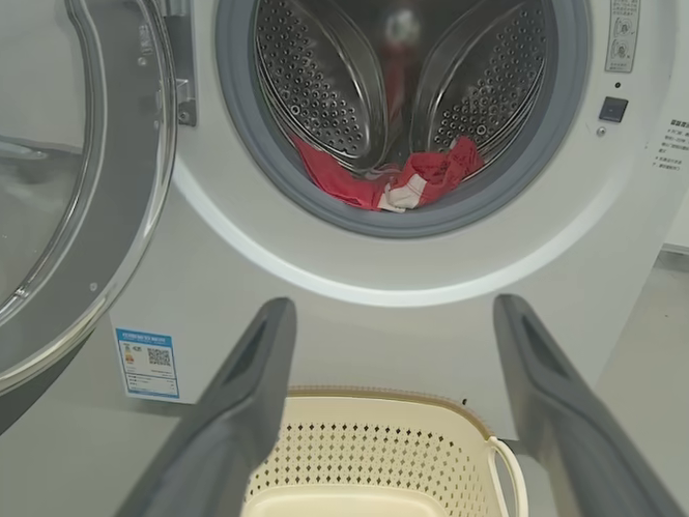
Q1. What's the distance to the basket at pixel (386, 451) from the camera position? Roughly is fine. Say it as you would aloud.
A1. Five hundred sixty-four millimetres.

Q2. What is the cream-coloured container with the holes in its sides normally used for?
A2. It is normally used for holding and carrying things such as laundry.

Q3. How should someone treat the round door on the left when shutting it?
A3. Make sure no fabric is caught in the opening, then swing it gently closed without slamming it.

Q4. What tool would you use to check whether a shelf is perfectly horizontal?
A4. A spirit level

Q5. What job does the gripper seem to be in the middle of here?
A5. It seems to be loading or unloading laundry at a front-loading washing machine.

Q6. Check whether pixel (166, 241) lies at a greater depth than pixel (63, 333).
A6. Yes.

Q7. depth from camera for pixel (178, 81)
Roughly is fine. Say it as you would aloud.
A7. Four hundred forty-eight millimetres.

